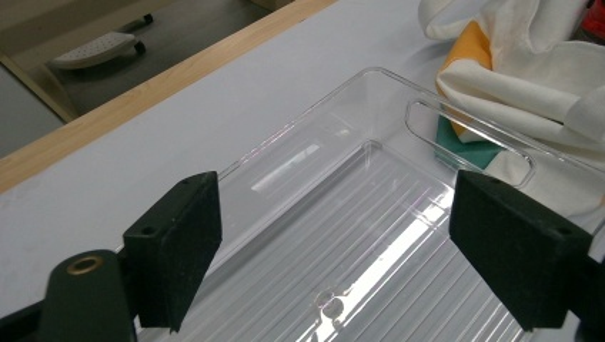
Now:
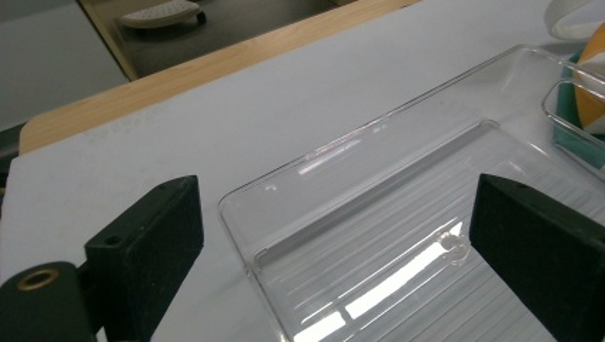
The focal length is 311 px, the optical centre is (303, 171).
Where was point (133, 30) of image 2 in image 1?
[70, 72]
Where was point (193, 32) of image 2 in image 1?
[133, 64]
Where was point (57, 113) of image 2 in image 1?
out of view
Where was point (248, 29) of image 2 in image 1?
[189, 51]
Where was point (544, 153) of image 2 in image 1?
[425, 170]
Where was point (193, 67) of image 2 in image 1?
[80, 126]
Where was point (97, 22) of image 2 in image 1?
[19, 73]
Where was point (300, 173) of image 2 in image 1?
hidden
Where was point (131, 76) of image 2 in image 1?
[71, 121]
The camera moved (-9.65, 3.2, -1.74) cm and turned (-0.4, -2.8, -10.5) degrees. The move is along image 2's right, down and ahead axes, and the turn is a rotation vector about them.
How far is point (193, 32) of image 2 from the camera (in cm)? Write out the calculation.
In image 1: (133, 64)
Lens distortion: small
With the camera's turn undone = (133, 64) rotated by (0.4, 2.8, 10.5) degrees = (174, 37)
Disparity in x = 174 - 193 = -19 px
Pixels from centre = 174 - 303 = -129 px
Depth = (focal length * move right - pixels from centre * move ahead) / disparity = (311 * (-9.65) - (-129) * (-1.74)) / (-19) = (-3001.15 - 224.46) / (-19) = -3225.61 / (-19) = 169.8 cm
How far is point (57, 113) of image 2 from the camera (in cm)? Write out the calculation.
In image 1: out of view, so can't triangulate
Depth: about 37.1 cm
